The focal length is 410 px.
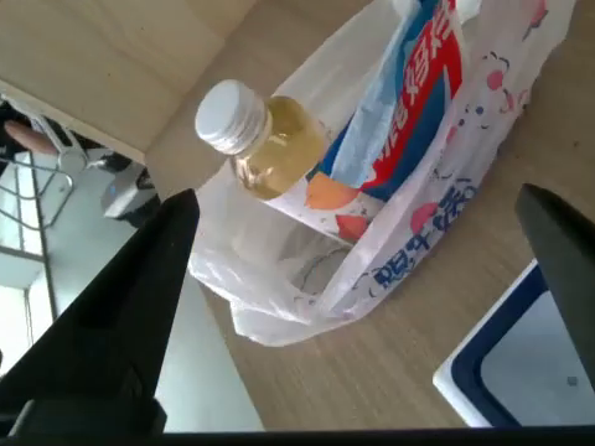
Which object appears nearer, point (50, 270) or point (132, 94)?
point (132, 94)

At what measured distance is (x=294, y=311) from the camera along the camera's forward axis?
0.968 ft

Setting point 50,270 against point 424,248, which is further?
point 50,270

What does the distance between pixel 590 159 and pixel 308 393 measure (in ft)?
0.893

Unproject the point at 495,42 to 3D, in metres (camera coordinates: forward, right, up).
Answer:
(0.242, 0.123, 0.112)

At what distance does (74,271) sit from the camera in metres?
2.421

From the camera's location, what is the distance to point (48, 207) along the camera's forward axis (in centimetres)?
299.4

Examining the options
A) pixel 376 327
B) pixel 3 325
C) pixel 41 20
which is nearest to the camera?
pixel 376 327

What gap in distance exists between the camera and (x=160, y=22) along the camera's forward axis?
1.853 ft

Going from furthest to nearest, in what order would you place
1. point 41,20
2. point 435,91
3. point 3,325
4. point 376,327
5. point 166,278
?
point 3,325 > point 41,20 > point 376,327 > point 435,91 > point 166,278

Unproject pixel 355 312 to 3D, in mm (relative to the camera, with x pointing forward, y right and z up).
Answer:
(316, 46, -71)

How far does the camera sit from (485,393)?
21.3 centimetres

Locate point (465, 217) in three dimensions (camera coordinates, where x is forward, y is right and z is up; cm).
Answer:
(30.0, 12.8, 0.4)

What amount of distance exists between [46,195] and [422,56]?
3.488 metres

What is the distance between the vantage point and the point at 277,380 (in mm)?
363

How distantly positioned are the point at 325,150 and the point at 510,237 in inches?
5.64

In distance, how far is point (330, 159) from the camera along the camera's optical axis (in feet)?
0.804

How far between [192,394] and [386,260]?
1555 mm

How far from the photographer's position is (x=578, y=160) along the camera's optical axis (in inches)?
9.72

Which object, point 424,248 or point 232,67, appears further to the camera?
point 232,67

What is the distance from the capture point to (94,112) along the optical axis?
60.6cm

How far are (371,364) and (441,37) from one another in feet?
0.773

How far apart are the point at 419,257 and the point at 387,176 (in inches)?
3.23
